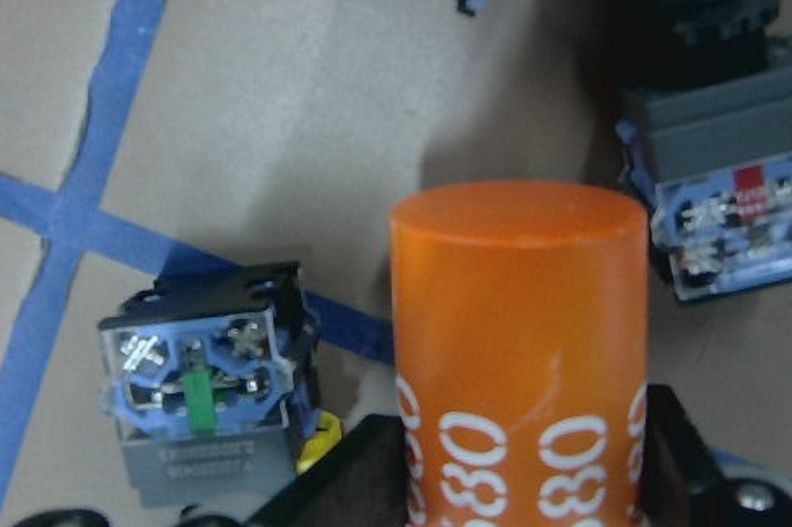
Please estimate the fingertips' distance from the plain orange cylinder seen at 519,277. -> 63 millimetres.
